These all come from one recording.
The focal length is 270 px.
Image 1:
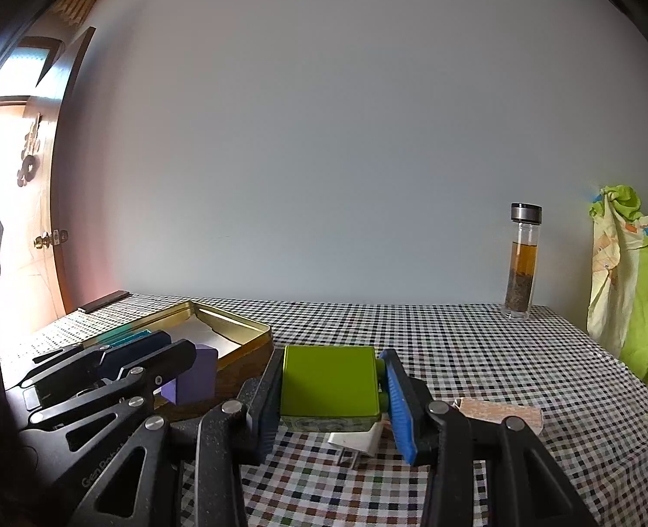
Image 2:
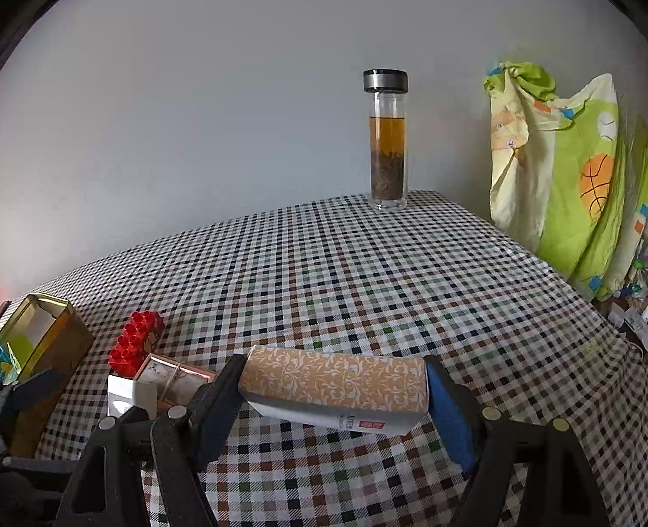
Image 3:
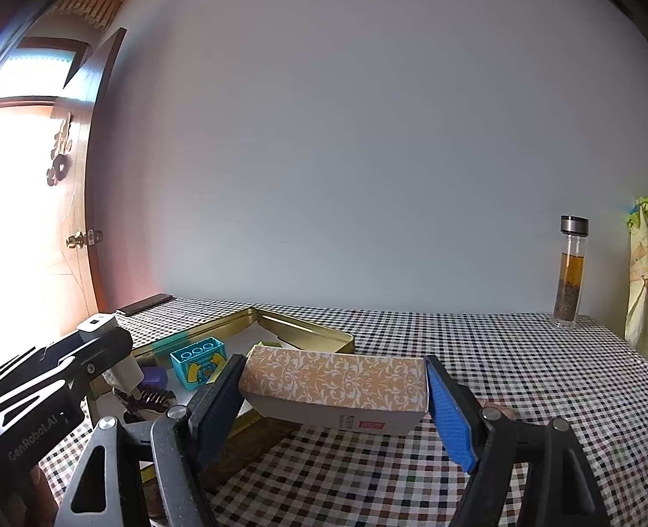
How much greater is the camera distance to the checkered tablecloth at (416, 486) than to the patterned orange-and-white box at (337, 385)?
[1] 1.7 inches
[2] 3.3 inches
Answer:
1
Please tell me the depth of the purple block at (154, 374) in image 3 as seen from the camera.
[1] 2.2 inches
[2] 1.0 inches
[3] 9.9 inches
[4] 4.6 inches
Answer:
3
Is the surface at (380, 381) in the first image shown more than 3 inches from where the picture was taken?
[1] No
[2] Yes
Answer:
2
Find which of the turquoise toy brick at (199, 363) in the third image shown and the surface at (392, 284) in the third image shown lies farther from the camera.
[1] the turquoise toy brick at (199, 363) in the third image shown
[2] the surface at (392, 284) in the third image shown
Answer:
2
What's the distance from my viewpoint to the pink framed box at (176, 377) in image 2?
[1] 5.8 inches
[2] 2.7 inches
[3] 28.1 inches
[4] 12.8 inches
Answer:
1
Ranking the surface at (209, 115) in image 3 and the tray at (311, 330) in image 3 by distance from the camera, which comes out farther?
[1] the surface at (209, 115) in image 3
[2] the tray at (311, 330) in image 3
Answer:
1
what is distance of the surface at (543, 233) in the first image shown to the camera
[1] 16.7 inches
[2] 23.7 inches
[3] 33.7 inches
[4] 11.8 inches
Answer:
1
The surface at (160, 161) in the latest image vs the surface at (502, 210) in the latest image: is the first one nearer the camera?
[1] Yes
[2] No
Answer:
2
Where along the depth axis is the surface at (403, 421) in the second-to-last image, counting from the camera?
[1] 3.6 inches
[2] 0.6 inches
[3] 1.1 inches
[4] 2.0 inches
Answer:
1
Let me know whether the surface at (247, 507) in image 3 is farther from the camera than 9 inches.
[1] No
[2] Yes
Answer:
1
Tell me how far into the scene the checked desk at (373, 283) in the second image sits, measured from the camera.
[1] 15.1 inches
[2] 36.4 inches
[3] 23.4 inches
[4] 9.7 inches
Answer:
4
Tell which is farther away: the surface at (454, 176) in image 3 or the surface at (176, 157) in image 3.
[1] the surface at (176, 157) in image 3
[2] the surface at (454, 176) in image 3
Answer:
1
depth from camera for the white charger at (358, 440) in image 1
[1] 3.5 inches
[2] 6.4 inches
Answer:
2
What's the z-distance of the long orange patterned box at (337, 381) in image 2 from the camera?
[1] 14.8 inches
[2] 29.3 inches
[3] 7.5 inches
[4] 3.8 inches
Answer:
4
